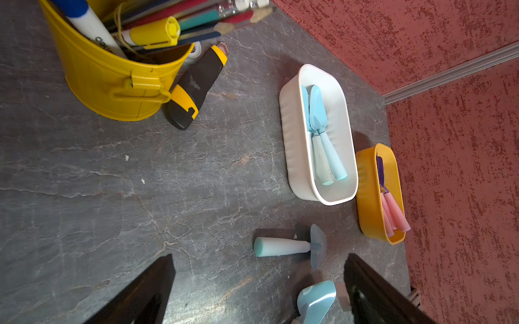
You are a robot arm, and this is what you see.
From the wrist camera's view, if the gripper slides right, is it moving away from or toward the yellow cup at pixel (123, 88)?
Away from.
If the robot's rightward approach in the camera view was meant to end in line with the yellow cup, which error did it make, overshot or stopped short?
Overshot.
